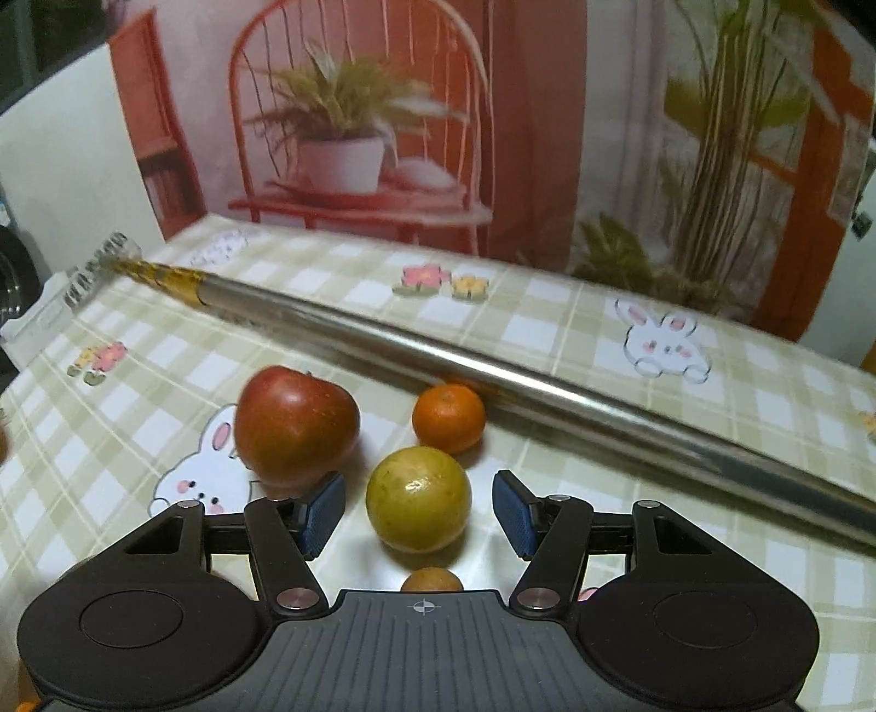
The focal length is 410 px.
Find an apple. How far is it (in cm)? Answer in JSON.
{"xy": [296, 424], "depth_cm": 17.5}
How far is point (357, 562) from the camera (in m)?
0.180
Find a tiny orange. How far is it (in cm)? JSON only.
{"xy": [448, 419], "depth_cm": 20.2}
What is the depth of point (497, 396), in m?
0.218
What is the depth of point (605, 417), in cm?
19.4
